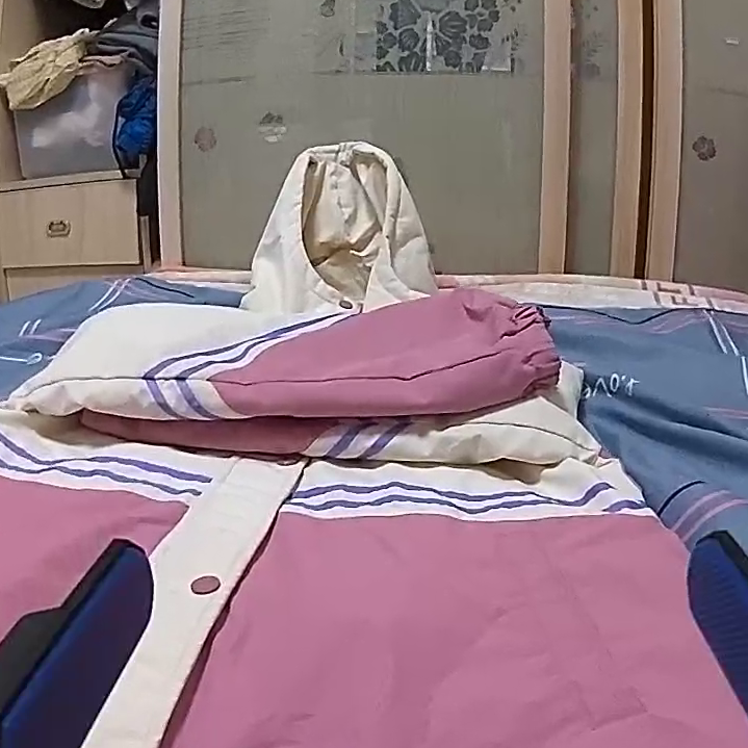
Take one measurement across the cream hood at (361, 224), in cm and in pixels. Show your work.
Real span ≈ 18.8 cm
Edge pixels: (259, 241), (420, 215)
Apparent span = √((420 - 259)² + (241 - 215)²) = 163 px
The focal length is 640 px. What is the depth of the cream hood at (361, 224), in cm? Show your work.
Depth = focal length · real span / apparent span = 640 · 18.8 / 163 = 73.8 cm
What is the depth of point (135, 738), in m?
0.191
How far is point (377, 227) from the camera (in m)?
0.793
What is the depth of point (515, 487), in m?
0.402
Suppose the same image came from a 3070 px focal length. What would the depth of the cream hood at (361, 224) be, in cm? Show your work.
Depth = focal length · real span / apparent span = 3070 · 18.8 / 163 = 354.1 cm
